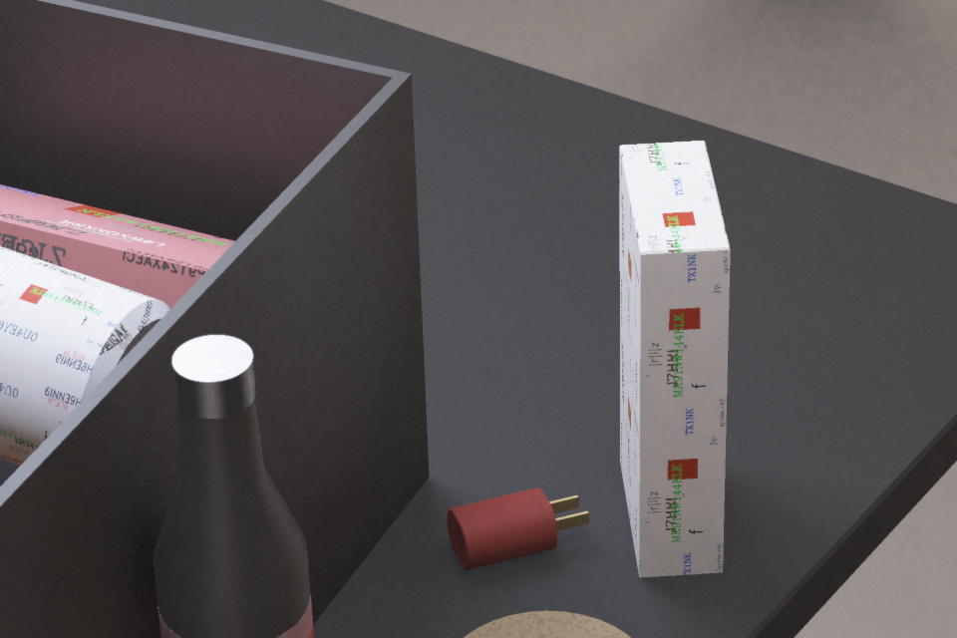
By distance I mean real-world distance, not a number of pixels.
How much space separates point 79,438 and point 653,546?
13.49 inches

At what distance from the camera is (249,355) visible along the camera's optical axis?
1.17 metres

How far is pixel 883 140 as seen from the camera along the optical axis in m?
3.50

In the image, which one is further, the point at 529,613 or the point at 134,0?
the point at 134,0

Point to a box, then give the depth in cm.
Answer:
(673, 357), 135.4 cm

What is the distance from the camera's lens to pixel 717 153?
172.3 centimetres

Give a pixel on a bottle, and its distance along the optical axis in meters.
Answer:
(226, 511), 1.191 meters

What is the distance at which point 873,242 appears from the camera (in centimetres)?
164.5

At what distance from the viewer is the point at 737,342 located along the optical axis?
1574 mm

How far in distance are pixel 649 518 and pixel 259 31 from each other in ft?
1.81

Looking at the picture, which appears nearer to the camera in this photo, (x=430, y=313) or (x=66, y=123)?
(x=66, y=123)

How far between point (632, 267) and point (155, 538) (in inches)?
10.11

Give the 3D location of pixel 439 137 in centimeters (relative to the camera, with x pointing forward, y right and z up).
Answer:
(174.4, -2.2, 10.1)

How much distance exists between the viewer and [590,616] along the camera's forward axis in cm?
140.2

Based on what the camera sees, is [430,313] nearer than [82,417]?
No

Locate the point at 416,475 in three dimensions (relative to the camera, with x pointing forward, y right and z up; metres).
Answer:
(1.473, -0.029, -0.073)

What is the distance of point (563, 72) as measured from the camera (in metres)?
3.64

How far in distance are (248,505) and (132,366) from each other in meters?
0.07

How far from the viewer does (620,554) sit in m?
1.44
